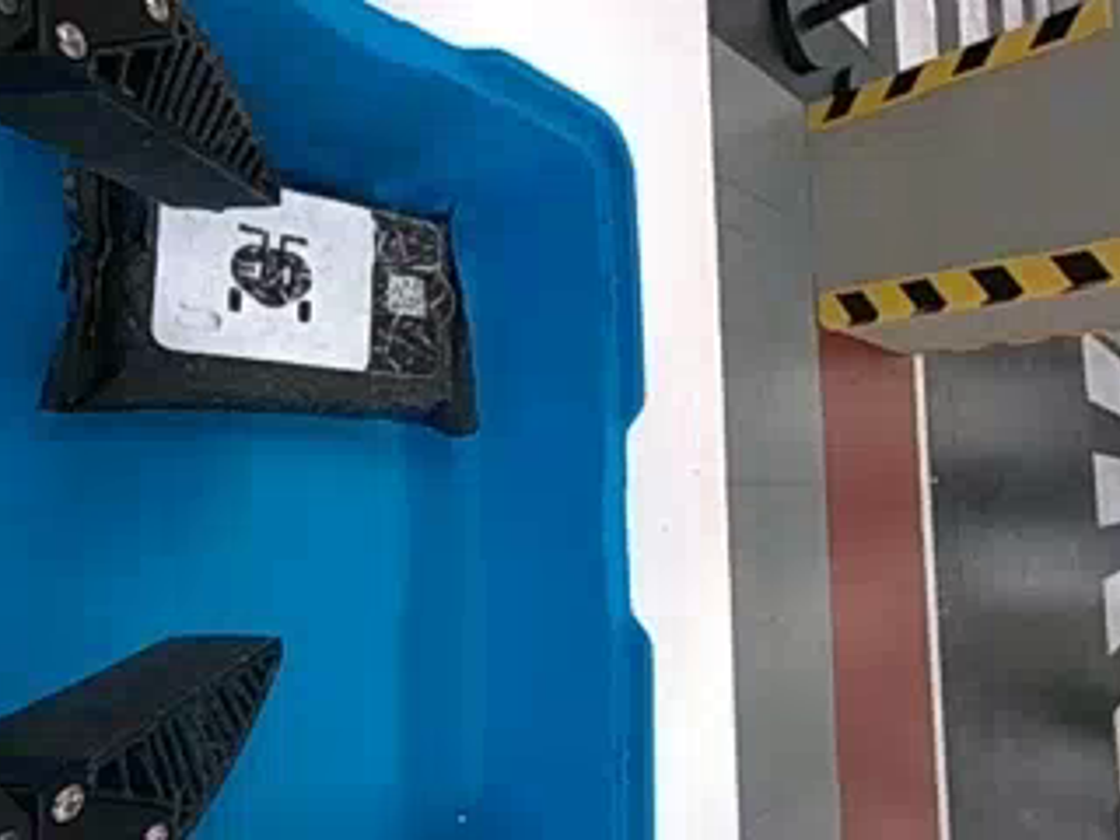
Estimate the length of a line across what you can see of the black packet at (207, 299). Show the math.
Physical size ≈ 13.7 cm
Edges: (67, 291), (462, 315)
Apparent size = √((462 - 67)² + (315 - 291)²) = 396 px
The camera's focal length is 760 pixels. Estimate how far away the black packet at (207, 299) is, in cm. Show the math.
Distance from the camera = focal length · physical size / apparent size = 760 · 13.7 / 396 = 26.3 cm
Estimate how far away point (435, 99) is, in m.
0.263
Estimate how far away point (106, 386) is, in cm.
21.7
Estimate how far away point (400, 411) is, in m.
0.290
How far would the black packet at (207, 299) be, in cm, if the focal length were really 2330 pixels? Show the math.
Distance from the camera = focal length · physical size / apparent size = 2330 · 13.7 / 396 = 80.6 cm
